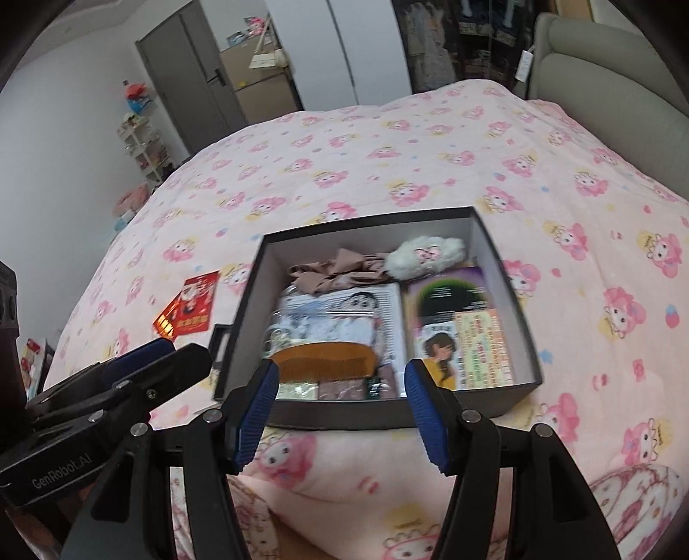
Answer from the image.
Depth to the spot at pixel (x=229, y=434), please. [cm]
6.9 cm.
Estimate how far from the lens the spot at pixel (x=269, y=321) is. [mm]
347 mm.
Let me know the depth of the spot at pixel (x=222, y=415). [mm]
75 mm.
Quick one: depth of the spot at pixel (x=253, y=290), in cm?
32.6 cm.
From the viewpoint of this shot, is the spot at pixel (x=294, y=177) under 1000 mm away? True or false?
True.
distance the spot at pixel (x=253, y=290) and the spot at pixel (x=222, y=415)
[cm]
26.5 cm.
